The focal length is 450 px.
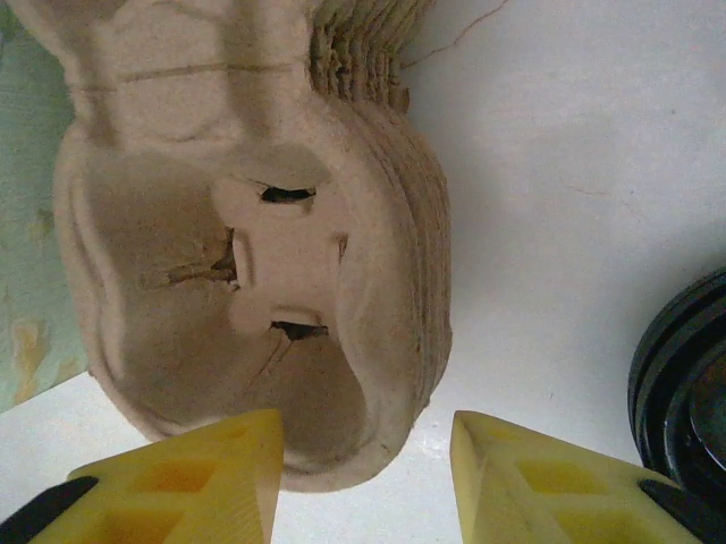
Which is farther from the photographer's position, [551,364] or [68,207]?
[551,364]

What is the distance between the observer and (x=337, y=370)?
0.14m

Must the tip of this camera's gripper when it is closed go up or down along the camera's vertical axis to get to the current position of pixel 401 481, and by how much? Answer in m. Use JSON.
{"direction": "down", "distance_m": 0.063}

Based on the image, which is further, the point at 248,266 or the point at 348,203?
the point at 248,266

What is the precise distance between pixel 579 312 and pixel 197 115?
0.14 meters

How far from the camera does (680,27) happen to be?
13.0 centimetres

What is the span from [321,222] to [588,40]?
4.02 inches

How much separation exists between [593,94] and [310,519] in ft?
0.76

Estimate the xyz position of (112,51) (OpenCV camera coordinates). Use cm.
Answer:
(-5.9, -5.3, 10.6)

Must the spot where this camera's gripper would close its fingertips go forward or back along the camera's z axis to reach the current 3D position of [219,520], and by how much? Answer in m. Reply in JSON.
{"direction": "back", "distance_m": 0.036}

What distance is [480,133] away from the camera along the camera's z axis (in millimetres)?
158

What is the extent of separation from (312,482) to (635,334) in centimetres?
11.8

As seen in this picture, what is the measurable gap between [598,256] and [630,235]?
0.039 feet

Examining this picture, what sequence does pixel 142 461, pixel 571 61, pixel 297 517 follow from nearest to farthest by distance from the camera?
pixel 142 461 < pixel 571 61 < pixel 297 517

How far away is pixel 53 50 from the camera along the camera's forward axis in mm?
107

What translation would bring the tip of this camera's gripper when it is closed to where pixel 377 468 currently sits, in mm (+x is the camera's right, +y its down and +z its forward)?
(3, 14, 14)

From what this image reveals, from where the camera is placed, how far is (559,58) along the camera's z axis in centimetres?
14.4

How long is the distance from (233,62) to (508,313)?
0.415 ft

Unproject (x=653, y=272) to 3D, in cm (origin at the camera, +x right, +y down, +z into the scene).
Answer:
(9.7, 0.0, 14.6)

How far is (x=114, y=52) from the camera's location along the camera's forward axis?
0.10 m

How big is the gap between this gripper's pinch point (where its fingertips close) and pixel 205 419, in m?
0.06

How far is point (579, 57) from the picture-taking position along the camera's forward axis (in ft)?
0.46

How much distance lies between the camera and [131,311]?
0.434ft

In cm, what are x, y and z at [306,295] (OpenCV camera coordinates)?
(-1.8, 0.8, 14.8)

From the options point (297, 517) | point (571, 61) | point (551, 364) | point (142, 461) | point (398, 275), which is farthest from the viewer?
point (297, 517)

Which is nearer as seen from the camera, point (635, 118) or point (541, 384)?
point (635, 118)

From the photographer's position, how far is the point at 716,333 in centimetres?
10.9
